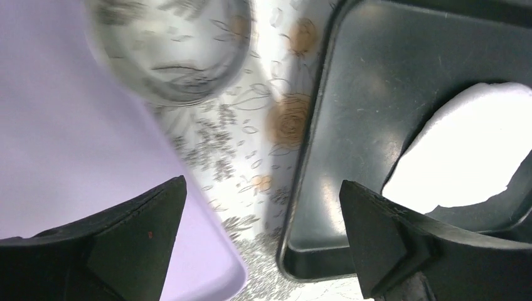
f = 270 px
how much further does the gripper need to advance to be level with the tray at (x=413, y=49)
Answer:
9.3 cm
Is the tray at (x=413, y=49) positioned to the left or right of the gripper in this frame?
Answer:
Right
